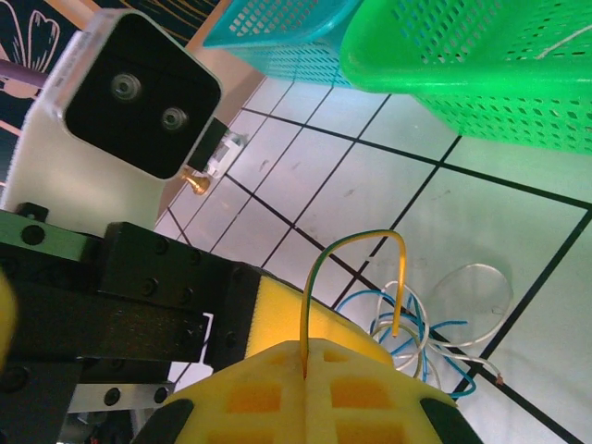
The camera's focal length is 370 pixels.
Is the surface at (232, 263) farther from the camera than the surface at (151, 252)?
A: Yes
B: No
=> A
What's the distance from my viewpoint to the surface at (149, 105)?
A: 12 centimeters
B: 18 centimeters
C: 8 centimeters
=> A
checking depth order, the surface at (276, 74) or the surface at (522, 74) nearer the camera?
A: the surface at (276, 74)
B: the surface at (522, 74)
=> B
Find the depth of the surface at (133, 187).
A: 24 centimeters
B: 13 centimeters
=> B
